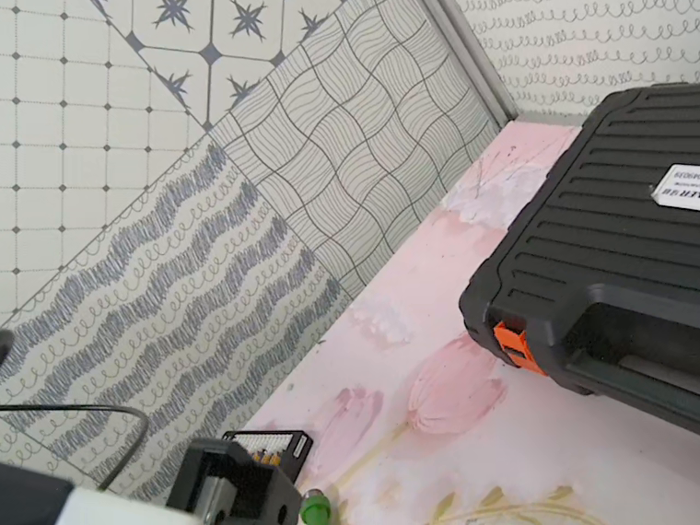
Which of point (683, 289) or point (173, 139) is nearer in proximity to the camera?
point (683, 289)

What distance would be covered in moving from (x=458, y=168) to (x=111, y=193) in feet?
1.521

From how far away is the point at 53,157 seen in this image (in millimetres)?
691

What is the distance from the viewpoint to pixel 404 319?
2.313 ft

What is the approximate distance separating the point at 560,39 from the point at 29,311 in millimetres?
653

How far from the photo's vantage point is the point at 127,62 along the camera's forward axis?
0.699 meters

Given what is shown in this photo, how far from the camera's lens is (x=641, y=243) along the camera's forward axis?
0.430 m

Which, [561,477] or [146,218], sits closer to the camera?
[561,477]

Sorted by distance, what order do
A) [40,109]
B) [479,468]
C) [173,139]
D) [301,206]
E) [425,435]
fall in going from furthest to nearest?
1. [301,206]
2. [173,139]
3. [40,109]
4. [425,435]
5. [479,468]

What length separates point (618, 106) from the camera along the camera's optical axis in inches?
21.91

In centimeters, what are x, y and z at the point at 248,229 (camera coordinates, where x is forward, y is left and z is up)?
(79.1, 12.0, 3.9)

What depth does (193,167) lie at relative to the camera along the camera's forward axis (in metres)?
0.750

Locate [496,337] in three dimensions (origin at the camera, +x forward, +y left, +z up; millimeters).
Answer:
(496, -123, -57)

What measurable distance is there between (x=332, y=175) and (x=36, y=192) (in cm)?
33.3

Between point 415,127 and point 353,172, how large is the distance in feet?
0.367

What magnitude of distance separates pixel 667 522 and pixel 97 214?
620 mm

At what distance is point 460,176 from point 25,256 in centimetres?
55.7

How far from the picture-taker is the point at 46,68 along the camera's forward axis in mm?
670

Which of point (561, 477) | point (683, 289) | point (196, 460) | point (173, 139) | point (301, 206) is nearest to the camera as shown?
point (196, 460)

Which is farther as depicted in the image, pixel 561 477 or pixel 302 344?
pixel 302 344

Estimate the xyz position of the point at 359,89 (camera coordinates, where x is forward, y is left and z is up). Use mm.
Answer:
(816, -18, 212)

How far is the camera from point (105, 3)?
67.8 centimetres

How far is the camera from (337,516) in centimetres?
57.4
